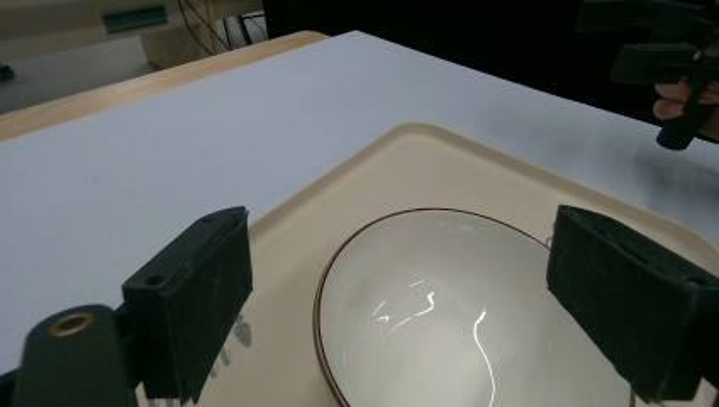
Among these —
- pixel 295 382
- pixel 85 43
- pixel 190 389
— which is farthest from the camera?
pixel 85 43

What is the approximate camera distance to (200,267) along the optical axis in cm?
6.9

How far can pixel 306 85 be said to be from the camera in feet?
1.386

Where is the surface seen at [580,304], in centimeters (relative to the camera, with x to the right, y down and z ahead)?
(5.2, 2.4, 8.6)

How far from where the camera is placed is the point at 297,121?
36.2 cm

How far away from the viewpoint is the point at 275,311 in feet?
0.661

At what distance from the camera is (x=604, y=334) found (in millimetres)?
79

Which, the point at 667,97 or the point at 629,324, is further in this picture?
the point at 667,97

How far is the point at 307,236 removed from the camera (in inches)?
9.65

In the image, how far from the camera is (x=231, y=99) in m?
0.383

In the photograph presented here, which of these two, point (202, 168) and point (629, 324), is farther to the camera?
point (202, 168)

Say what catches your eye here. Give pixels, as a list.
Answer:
- bowl (441, 312)

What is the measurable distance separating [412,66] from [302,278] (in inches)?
14.76

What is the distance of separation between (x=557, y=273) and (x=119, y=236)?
0.811 feet

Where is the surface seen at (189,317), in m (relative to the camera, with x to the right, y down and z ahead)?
(-0.031, 0.020, 0.066)

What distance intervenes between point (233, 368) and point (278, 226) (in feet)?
0.319

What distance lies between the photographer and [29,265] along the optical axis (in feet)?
0.694
